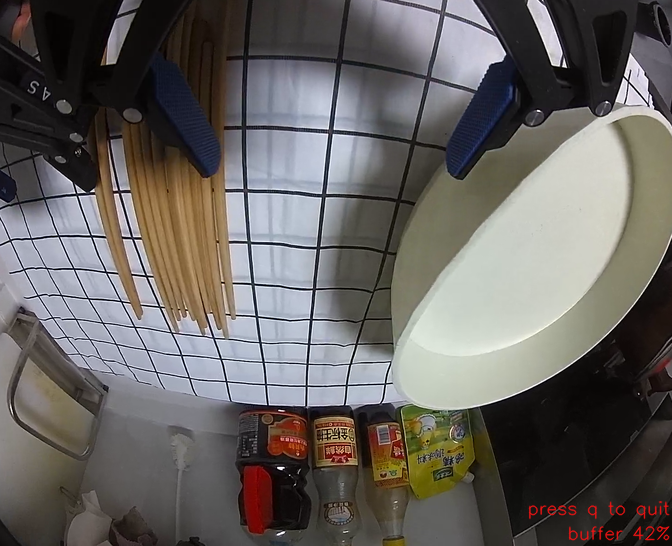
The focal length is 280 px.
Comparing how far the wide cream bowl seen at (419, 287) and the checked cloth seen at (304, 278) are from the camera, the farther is the checked cloth.
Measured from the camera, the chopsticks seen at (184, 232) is 16.3 cm away.
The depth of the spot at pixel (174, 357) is 26.8 cm.
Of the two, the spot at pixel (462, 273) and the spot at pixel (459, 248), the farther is the spot at pixel (462, 273).
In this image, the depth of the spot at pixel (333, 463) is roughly 31.0 cm.
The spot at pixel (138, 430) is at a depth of 34.3 cm.
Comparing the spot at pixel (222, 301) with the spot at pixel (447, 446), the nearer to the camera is the spot at pixel (222, 301).
